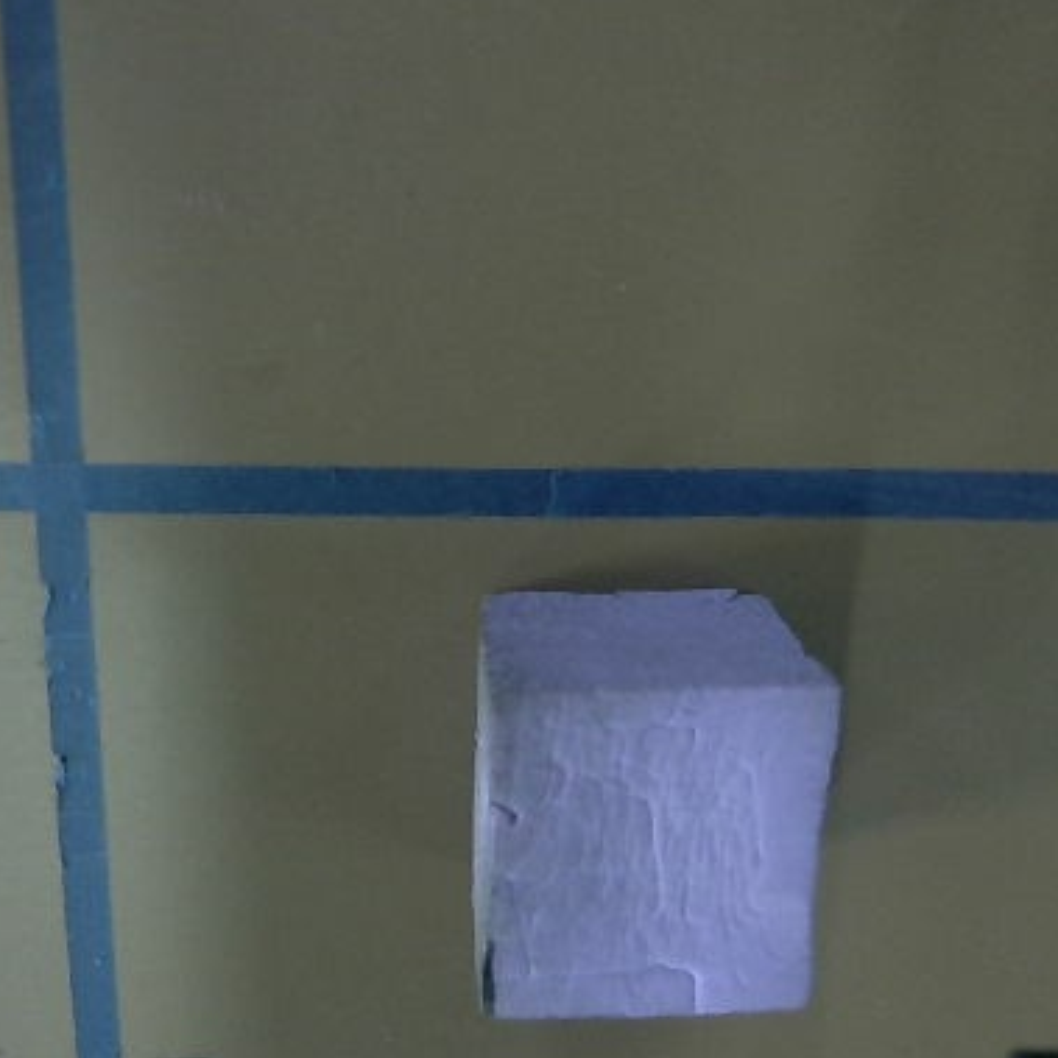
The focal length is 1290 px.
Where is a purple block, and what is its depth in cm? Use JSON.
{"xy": [654, 805], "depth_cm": 21.5}
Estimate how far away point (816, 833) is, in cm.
21.6
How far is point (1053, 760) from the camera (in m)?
0.279
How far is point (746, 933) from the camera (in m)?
0.221
